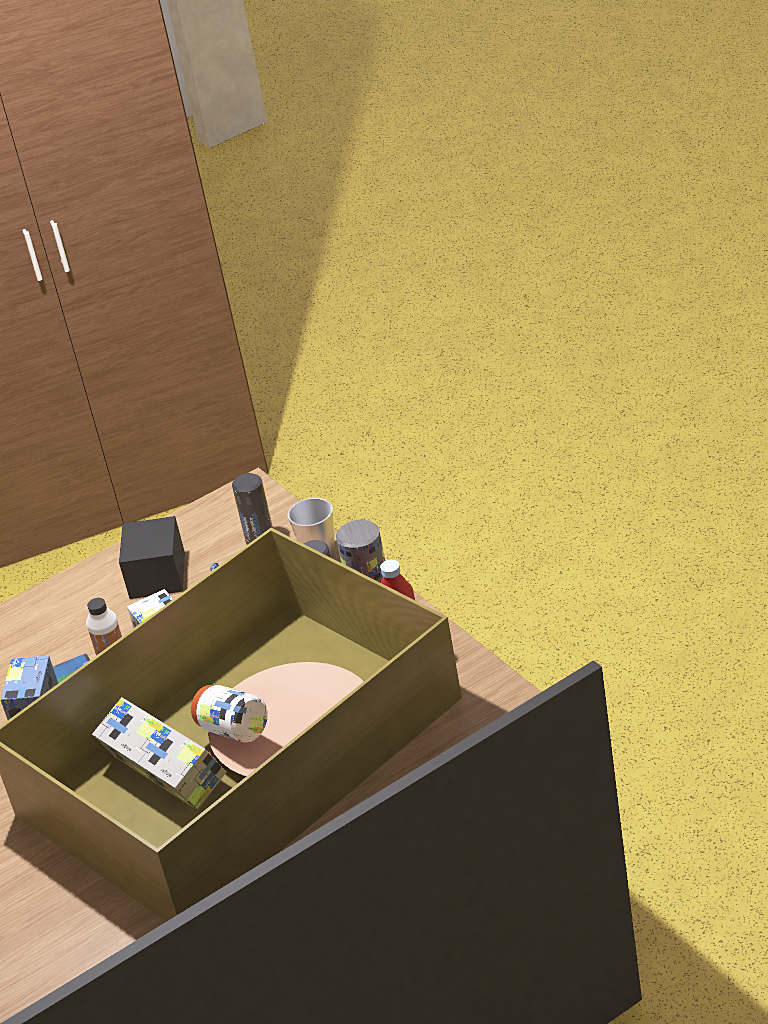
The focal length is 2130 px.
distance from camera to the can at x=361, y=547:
11.6 feet.
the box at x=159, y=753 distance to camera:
10.6 feet.
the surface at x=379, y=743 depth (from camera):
10.7 feet.
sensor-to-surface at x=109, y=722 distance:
10.9 feet.
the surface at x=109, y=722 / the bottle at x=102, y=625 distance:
0.8 feet.
